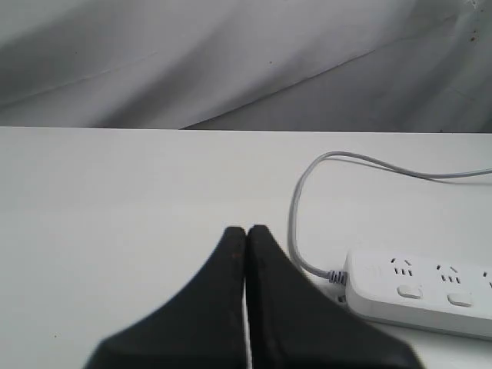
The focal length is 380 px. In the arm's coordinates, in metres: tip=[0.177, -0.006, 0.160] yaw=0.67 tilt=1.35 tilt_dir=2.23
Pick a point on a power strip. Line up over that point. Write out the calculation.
Power strip: pixel (405, 290)
Going straight down, the gripper lands: below the picture
Offset right in the picture ≈ 0.145 m
Offset up in the picture ≈ 0.133 m
Picture right, in the arm's axes = (cos(yaw), sin(yaw)) = (cos(0.67), sin(0.67)) = (0.784, 0.621)
Picture up, in the arm's axes = (-sin(yaw), cos(yaw)) = (-0.621, 0.784)
Move = offset right × picture right + offset up × picture up = 0.145 × (0.784, 0.621) + 0.133 × (-0.621, 0.784) = (0.031, 0.194) m
Goal = tip + move = (0.177, -0.006) + (0.031, 0.194) = (0.208, 0.188) m
Distance to move = √(0.031² + 0.194²) = 0.196 m
Lined up before moving (within 0.02 m)? 0.196 ≥ 0.02, so no
